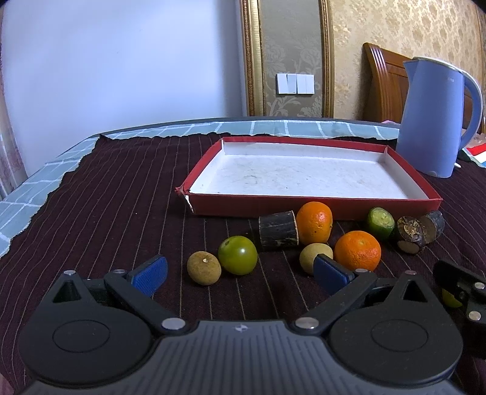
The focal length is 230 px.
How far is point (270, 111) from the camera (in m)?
0.898
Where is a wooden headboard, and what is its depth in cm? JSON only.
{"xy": [385, 103], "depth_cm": 87.4}
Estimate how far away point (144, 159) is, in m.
0.437
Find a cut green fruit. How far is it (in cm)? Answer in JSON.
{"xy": [380, 222], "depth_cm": 19.8}
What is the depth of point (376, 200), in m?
0.213
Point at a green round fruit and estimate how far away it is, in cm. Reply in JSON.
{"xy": [237, 252], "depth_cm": 17.9}
